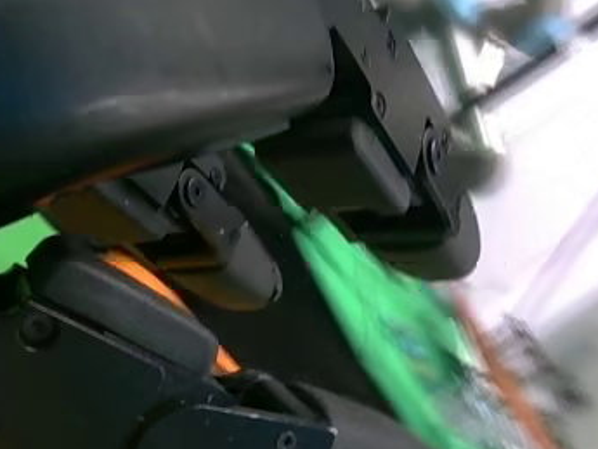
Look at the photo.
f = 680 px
Could you estimate how far the spot at pixel (439, 437) is from the camera (metres)?
Answer: 0.99
What's the range from the camera to the spot at pixel (484, 219) (metres)?
Answer: 2.06
does the spot at pixel (590, 156) exceed 3.6 m in distance from the camera
Answer: no
What distance is the spot at pixel (597, 160) from the camera at (metres)?
Answer: 2.01
Which is the more faraway one, the spot at pixel (591, 193) or the spot at pixel (403, 409)?
Answer: spot at pixel (591, 193)
At what distance from the camera does the spot at pixel (489, 99) appear (metres)?
Answer: 0.84
